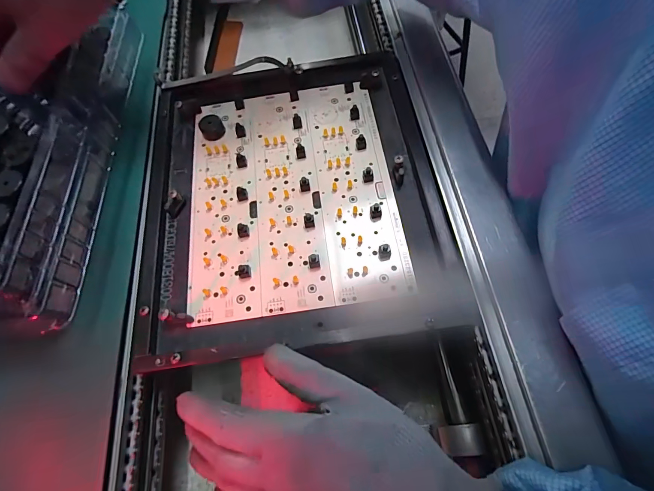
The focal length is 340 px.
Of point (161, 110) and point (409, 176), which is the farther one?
point (161, 110)

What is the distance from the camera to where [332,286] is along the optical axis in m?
0.25

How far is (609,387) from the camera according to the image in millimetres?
185

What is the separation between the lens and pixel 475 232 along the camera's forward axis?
26.1 centimetres

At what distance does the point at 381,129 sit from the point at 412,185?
0.210 ft

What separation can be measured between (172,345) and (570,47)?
30.7 centimetres

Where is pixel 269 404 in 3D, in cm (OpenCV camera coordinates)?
(-3.8, 10.3, 22.0)

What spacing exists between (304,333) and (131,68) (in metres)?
0.28

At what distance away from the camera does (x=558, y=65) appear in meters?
0.20

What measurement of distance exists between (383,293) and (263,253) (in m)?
0.10

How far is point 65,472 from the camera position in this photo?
25.7 centimetres

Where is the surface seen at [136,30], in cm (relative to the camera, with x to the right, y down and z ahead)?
(-17.9, -20.1, 31.6)

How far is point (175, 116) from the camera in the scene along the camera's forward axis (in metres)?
0.32

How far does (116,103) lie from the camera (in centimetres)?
29.5

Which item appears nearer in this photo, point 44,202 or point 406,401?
point 44,202

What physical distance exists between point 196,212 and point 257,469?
7.66 inches

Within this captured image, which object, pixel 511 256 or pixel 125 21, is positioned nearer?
pixel 511 256

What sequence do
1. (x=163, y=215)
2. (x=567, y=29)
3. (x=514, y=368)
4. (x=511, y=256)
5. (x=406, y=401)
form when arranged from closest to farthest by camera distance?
1. (x=567, y=29)
2. (x=514, y=368)
3. (x=511, y=256)
4. (x=163, y=215)
5. (x=406, y=401)

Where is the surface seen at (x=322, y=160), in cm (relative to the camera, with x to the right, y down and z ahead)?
(-0.4, -7.5, 30.0)

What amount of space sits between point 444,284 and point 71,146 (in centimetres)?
29.5

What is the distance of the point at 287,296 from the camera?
0.823 feet

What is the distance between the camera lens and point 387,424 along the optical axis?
0.18m

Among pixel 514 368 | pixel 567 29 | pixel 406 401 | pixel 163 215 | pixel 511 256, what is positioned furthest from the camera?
pixel 406 401
